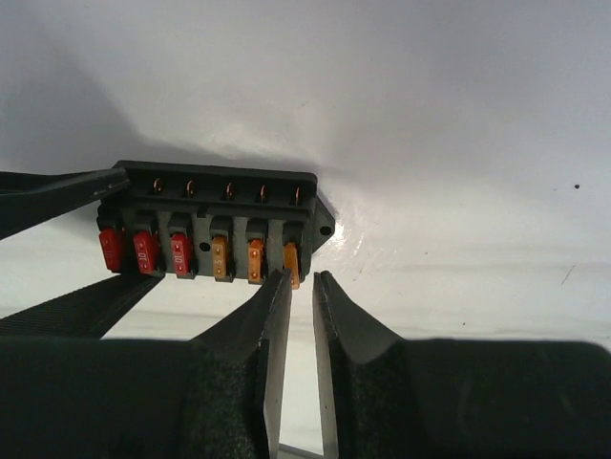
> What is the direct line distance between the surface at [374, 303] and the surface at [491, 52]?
Around 14 cm.
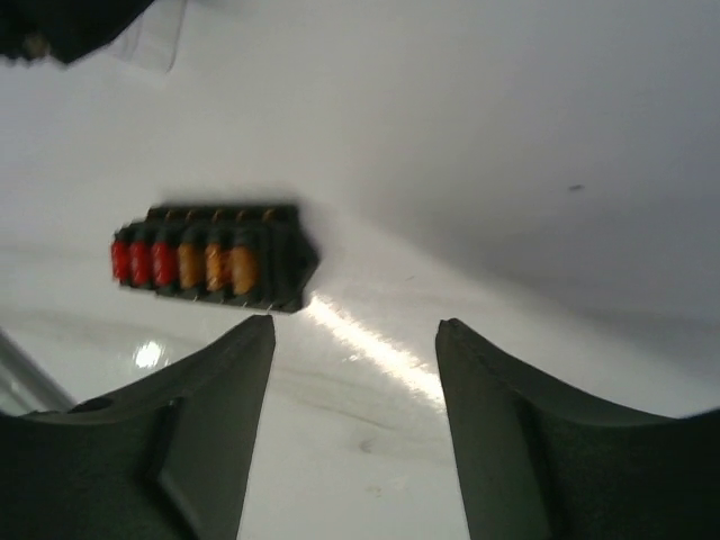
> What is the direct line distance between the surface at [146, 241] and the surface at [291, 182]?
Around 8 cm.
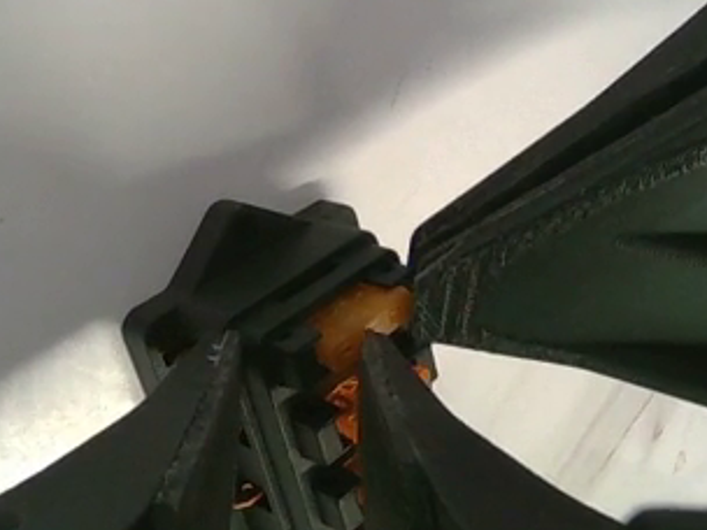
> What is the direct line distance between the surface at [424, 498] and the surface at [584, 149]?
Around 8 cm.
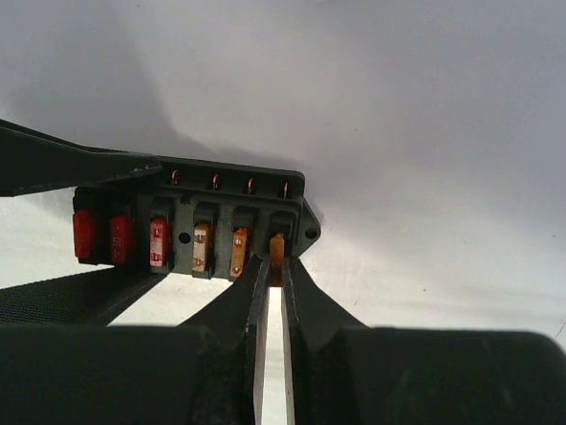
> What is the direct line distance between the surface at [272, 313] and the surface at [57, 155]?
Around 13 cm.
